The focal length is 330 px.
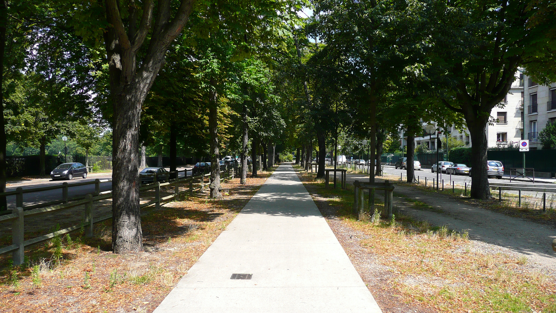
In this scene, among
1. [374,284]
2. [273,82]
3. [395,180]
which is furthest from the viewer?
[395,180]

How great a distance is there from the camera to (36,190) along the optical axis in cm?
912

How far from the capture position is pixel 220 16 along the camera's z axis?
10219mm

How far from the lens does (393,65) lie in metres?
11.5

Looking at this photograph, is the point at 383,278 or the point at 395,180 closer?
the point at 383,278

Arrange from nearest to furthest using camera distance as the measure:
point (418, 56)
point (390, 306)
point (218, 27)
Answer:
point (390, 306), point (218, 27), point (418, 56)

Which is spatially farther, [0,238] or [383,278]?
[0,238]

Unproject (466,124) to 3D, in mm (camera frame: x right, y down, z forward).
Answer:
(9610, -1617, 17000)

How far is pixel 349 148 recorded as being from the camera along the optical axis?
53750 millimetres

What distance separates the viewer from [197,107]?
16.4 metres

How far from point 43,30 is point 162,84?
4.54m

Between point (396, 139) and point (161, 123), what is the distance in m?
22.5

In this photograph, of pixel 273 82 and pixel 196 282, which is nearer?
pixel 196 282

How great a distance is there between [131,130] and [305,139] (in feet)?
90.6

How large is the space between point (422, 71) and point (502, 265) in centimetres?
658

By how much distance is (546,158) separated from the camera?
99.3ft

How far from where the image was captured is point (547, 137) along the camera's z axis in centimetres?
3375

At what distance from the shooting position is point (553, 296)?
4242 mm

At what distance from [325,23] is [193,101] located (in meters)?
7.13

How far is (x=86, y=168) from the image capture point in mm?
32781

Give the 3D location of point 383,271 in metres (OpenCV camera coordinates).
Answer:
(1.65, 1.80, 5.23)

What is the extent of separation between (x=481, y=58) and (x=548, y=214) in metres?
6.26

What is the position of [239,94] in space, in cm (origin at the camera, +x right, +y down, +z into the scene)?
(-193, -307, 1652)
